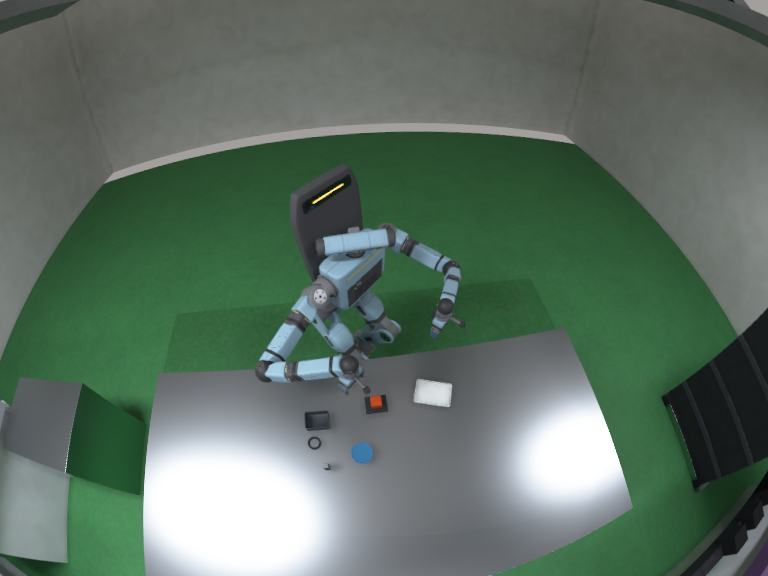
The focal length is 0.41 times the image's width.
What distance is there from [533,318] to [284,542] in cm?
278.2

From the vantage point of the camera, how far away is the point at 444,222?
3.801m

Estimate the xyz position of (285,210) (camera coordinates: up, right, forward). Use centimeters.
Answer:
(101.4, -128.9, 392.1)

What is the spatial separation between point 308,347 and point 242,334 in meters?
0.660

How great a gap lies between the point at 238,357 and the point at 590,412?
2701 millimetres

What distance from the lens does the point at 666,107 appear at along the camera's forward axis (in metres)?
3.339

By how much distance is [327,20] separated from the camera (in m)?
4.154

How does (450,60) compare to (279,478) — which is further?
(450,60)

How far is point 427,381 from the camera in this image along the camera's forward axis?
5.268 feet

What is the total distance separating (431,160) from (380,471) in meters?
4.718

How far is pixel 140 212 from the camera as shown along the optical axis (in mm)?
4046

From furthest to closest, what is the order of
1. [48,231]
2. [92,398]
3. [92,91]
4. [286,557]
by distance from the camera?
[92,91]
[48,231]
[92,398]
[286,557]

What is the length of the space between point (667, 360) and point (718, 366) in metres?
0.955

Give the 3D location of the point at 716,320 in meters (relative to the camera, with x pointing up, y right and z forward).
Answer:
(-0.486, 4.967, 2.823)

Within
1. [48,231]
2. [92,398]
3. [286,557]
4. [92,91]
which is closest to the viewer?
[286,557]

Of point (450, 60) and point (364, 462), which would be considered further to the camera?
point (450, 60)

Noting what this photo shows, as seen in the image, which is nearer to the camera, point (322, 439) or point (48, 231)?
point (322, 439)

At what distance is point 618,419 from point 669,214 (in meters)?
4.313

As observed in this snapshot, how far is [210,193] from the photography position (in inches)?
168.06

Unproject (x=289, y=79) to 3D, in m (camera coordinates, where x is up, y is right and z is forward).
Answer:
(3.963, -1.796, 4.925)

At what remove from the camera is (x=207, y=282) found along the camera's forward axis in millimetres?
3100

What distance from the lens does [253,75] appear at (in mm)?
4695

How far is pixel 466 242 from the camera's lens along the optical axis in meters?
3.572
